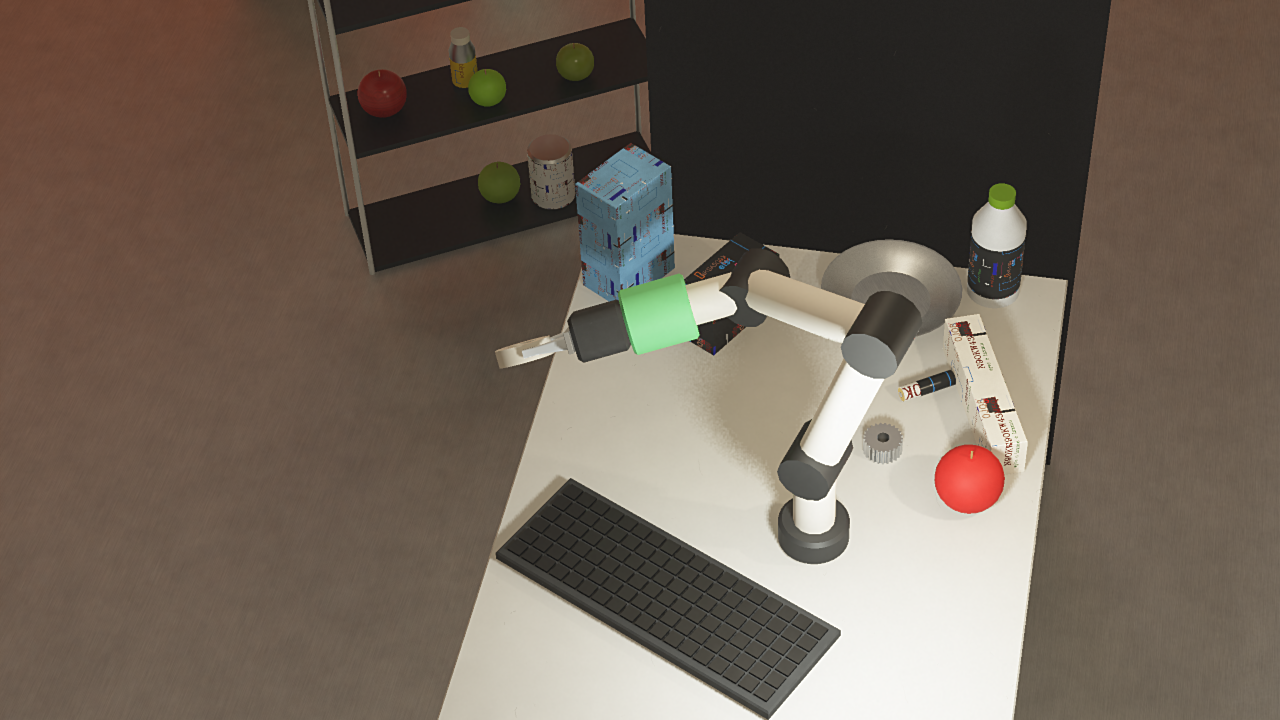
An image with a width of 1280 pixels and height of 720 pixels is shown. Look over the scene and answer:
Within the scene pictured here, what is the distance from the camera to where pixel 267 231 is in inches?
158.39

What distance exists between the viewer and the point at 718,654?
8.076 ft

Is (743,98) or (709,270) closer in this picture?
(709,270)

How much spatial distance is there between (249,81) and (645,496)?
1923 millimetres

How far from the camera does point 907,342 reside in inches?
90.19

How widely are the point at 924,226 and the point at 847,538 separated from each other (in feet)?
2.81

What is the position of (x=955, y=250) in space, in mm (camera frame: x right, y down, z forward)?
(438, -152, 3325)

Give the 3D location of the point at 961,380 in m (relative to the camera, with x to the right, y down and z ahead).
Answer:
(0.361, 0.023, 2.690)

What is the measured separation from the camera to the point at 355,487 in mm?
3627

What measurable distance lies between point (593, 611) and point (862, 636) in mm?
282

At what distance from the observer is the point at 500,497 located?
11.818 ft

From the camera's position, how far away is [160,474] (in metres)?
3.66

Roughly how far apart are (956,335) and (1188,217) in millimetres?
1384

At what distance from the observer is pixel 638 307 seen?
255.0 centimetres

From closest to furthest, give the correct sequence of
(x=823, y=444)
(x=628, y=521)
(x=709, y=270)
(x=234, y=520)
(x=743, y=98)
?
(x=823, y=444), (x=628, y=521), (x=709, y=270), (x=743, y=98), (x=234, y=520)

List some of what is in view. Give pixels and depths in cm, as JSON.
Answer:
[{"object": "plate", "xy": [898, 275], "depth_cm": 284.4}, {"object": "battery", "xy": [927, 385], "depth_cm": 270.4}]

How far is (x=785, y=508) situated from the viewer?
8.413ft

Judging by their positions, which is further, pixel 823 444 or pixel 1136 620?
pixel 1136 620
